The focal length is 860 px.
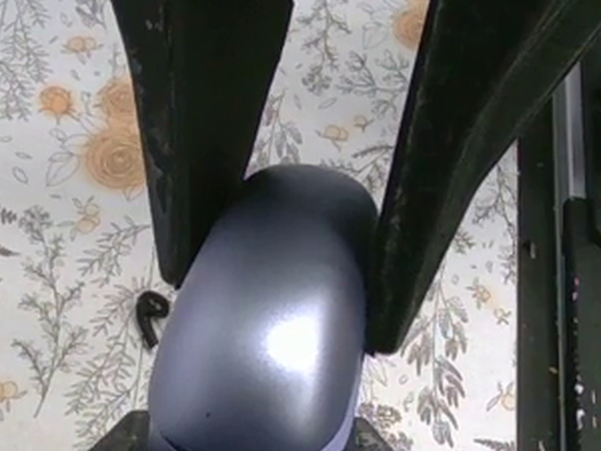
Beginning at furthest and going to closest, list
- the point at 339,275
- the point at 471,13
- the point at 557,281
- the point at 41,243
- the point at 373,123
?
the point at 373,123 > the point at 557,281 > the point at 41,243 > the point at 339,275 > the point at 471,13

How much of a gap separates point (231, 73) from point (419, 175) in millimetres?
34

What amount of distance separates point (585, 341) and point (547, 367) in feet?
0.089

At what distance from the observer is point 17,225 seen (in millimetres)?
468

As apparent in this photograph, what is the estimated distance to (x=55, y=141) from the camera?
500mm

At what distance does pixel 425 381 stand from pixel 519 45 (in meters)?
0.375

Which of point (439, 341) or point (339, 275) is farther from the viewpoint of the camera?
point (439, 341)

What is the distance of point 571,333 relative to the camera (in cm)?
48.6

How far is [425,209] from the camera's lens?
11.4 cm

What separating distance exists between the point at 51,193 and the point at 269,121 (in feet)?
0.450

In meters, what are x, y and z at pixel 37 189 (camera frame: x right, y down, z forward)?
(-0.148, -0.020, 0.481)

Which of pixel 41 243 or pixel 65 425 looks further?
pixel 41 243

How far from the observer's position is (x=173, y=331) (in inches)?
4.58

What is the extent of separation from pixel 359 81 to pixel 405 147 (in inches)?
17.86

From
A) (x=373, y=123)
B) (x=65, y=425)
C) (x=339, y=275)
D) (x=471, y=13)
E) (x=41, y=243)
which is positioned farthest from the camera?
(x=373, y=123)

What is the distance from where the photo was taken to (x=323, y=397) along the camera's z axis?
0.112 metres

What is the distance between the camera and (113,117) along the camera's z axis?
1.688 ft

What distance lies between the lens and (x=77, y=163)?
1.623 feet

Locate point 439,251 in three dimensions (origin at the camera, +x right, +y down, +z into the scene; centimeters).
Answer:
(2.0, 0.4, 12.4)

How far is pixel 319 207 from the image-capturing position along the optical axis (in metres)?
0.128

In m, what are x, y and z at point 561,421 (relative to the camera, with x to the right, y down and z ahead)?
(0.140, 0.106, 0.460)

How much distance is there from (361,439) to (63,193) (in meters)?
0.388
